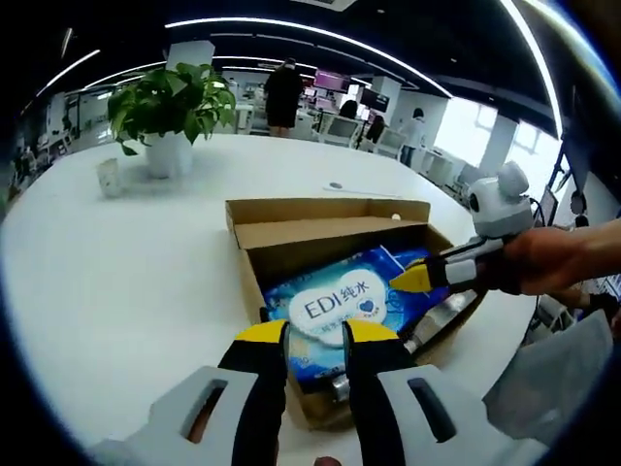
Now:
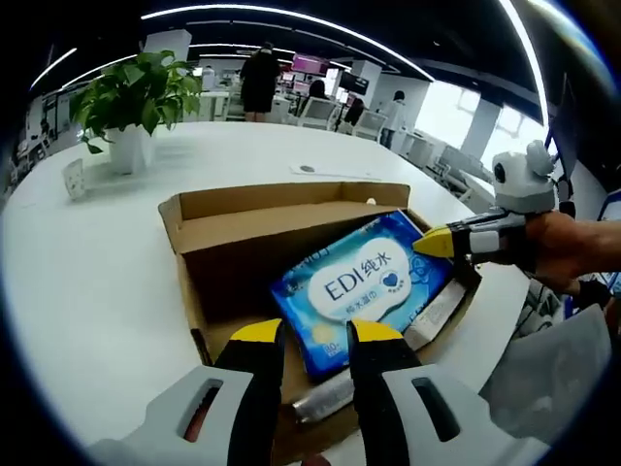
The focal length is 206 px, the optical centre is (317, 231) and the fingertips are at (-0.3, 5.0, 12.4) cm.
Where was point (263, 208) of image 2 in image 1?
[301, 218]
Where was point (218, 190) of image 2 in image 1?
[260, 200]
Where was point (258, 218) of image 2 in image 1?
[300, 226]
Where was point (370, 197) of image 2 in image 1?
[394, 213]
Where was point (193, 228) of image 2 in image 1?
[245, 231]
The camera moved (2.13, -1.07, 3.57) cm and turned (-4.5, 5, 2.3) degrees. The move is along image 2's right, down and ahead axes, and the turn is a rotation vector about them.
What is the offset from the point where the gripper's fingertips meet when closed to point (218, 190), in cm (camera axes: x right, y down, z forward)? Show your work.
Match in image 1: (260, 200)
Lens distortion: too large to triangulate
Depth: about 26.8 cm
Right of the camera: about -14.3 cm
Down from the camera: about -5.8 cm
From the fingertips = (right, down, depth) - fingertips = (-14.3, -5.8, 26.8) - (-0.3, 5.0, 12.4) = (-14.0, -10.8, 14.4) cm
If I closed now, would that point be between the fingertips? no
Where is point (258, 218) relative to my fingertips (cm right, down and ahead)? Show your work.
Match in image 1: (300, 226)
Lens distortion: small
Without the rotation = (300, 226) rotated by (4.5, -5, -2.3) degrees = (281, 211)
Parallax in x = 281 - 258 = 23 px
Pixels from centre = 281 - 317 = -36 px
Depth = (focal length * move right - pixels from centre * move ahead) / parallax = (206 * 2.13 - (-36) * 3.57) / 23 = (438.78 - (-128.52)) / 23 = 567.3 / 23 = 24.7 cm
Right of the camera: about -7.3 cm
Down from the camera: about -1.5 cm
From the fingertips = (right, down, depth) - fingertips = (-7.3, -1.5, 24.7) - (-0.3, 5.0, 12.4) = (-7.0, -6.5, 12.3) cm
If I closed now, would that point be between the fingertips? no
